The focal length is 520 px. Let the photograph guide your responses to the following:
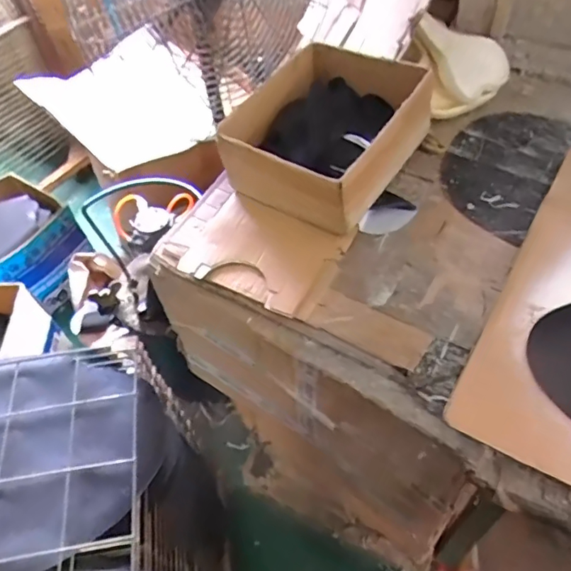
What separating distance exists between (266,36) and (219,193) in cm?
48.2

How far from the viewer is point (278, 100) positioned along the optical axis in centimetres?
101.9

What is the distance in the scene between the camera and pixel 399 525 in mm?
994

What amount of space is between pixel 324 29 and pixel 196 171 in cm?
62.1

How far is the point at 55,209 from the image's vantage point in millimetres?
1930

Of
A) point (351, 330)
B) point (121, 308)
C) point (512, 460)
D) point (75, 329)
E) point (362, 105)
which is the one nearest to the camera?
point (512, 460)

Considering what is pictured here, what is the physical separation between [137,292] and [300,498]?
2.421 ft

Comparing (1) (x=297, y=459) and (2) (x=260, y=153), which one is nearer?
(2) (x=260, y=153)

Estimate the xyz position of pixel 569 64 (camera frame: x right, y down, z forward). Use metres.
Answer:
(0.628, -0.487, 1.150)

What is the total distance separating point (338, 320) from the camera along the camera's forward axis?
0.870 meters

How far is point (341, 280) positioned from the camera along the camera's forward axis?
0.902 m

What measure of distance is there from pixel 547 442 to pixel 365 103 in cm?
71.2

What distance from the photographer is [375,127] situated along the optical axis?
3.550 ft

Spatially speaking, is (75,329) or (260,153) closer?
(260,153)

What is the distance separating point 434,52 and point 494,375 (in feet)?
2.339

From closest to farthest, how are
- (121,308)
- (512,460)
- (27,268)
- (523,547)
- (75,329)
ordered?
(512,460)
(523,547)
(121,308)
(75,329)
(27,268)

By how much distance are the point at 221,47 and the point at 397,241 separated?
1.994 ft

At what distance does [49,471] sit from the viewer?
73.3cm

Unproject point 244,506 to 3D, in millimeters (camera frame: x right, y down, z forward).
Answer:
(-108, 577, 1363)

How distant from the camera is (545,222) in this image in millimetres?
866

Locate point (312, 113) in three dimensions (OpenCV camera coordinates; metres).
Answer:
(0.054, -0.339, 1.029)

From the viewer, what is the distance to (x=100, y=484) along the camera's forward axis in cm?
72.4
